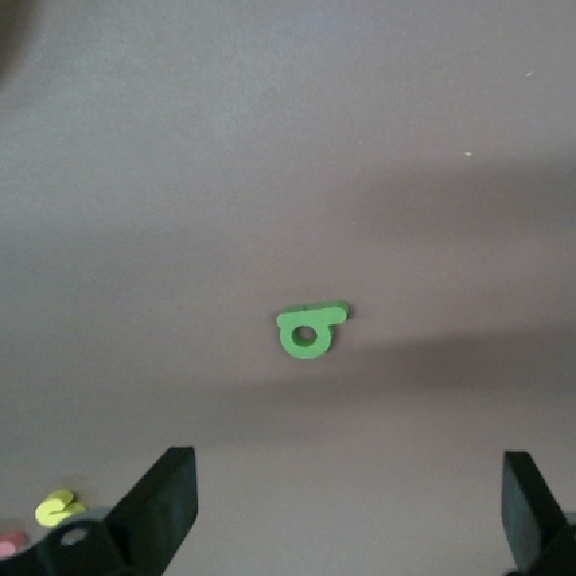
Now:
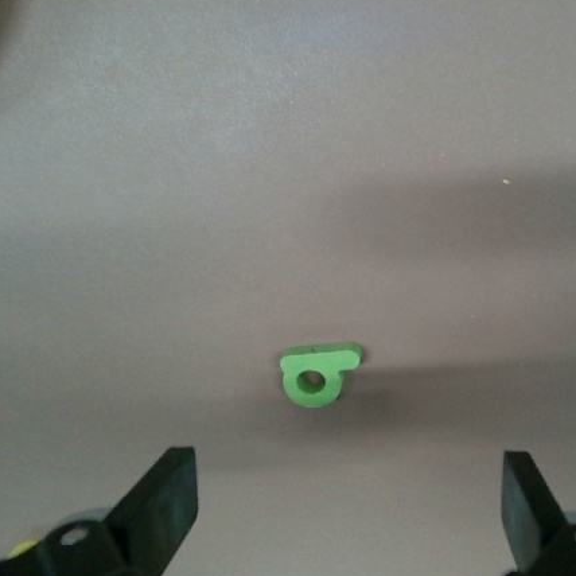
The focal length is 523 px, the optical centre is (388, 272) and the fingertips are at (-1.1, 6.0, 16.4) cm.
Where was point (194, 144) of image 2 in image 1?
[194, 129]
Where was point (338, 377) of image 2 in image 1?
[327, 331]
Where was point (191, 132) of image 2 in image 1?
[192, 119]
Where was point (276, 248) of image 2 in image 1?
[270, 219]
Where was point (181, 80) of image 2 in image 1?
[180, 72]
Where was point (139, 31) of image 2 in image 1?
[142, 30]
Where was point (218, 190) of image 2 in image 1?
[217, 169]
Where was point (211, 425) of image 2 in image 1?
[214, 384]
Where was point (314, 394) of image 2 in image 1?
[307, 347]
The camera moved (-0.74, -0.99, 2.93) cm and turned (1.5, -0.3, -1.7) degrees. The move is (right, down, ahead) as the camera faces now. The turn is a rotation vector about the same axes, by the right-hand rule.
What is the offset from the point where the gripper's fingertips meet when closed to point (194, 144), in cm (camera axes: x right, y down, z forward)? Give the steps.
In image 1: (194, 129)
Lens distortion: small
Corrected for the turn = (194, 129) rotated by (-1.5, 0.3, 1.7) degrees = (203, 138)
Parallax in x = 203 - 194 = 9 px, too small to triangulate
Depth ≈ 19.7 cm
Right of the camera = (x - centre x) * depth / focal length = (194 - 388) * 19.7 / 523 = -7.3 cm
Down from the camera = (y - centre y) * depth / focal length = (144 - 272) * 19.7 / 523 = -4.8 cm
From the fingertips = (right, down, depth) - fingertips = (-7.3, -4.8, 19.7) - (-1.1, 6.0, 16.4) = (-6.2, -10.8, 3.3) cm
Between the fingers? no
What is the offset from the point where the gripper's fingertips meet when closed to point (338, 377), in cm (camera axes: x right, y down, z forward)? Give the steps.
In image 1: (327, 331)
Lens distortion: small
Corrected for the turn = (327, 331) rotated by (-1.5, 0.3, 1.7) degrees = (328, 343)
Parallax in y = 343 - 377 = -34 px
Pixels from centre = 343 - 272 = 71 px
Depth = (focal length * move down - pixels from centre * move ahead) / parallax = (523 * (-0.99) - 71 * 2.93) / (-34) = (-517.77 - 208.03) / (-34) = -725.8 / (-34) = 21.3 cm
Right of the camera = (x - centre x) * depth / focal length = (338 - 388) * 21.3 / 523 = -2.0 cm
Down from the camera = (y - centre y) * depth / focal length = (377 - 272) * 21.3 / 523 = 4.3 cm
From the fingertips = (right, down, depth) - fingertips = (-2.0, 4.3, 21.3) - (-1.1, 6.0, 16.4) = (-0.9, -1.7, 4.9) cm
Between the fingers? no
